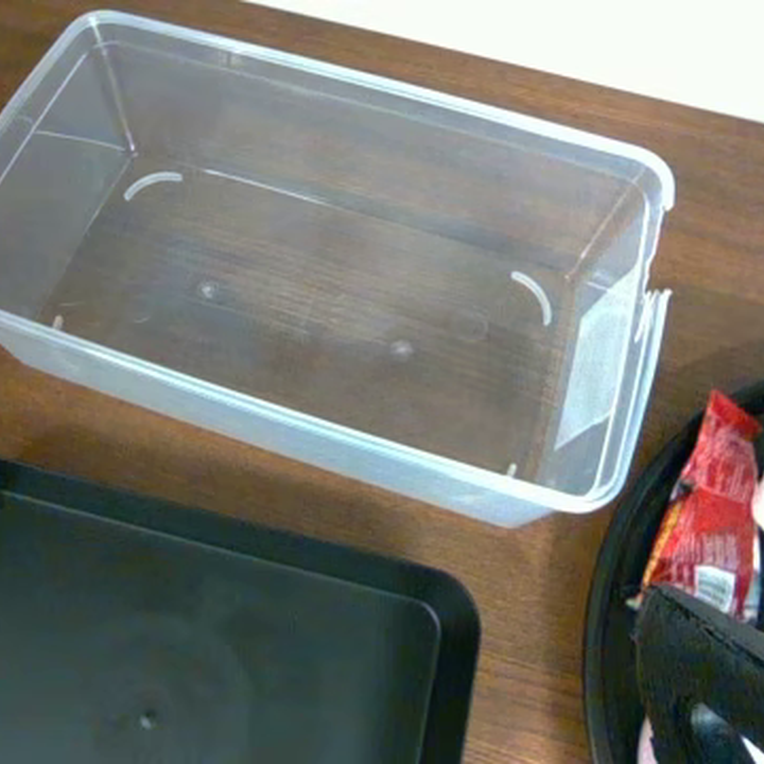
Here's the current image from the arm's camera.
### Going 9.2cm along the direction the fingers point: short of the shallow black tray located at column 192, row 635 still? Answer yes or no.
Yes

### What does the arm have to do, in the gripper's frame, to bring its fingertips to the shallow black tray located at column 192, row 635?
Left by 0.054m, down by 0.182m and forward by 0.172m

